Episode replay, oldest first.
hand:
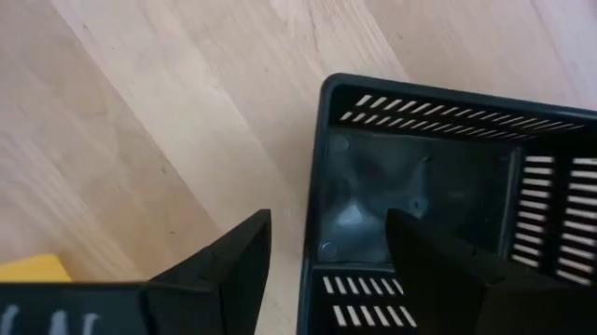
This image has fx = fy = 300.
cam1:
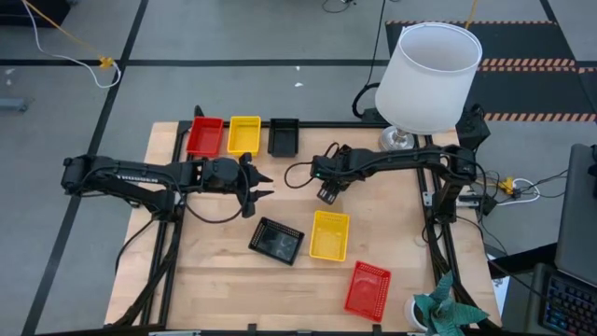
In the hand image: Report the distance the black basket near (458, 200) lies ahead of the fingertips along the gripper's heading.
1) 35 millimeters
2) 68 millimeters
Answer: 2) 68 millimeters
